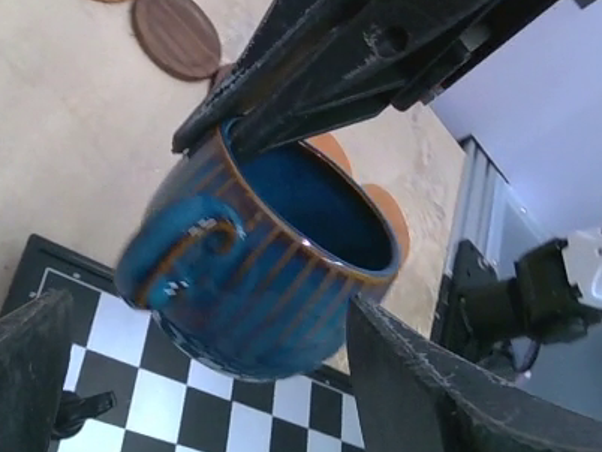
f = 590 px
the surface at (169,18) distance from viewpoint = 48 centimetres
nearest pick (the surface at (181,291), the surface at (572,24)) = The surface at (181,291)
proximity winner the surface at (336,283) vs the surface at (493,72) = The surface at (336,283)
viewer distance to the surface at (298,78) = 18 centimetres
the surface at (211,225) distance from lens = 15 centimetres
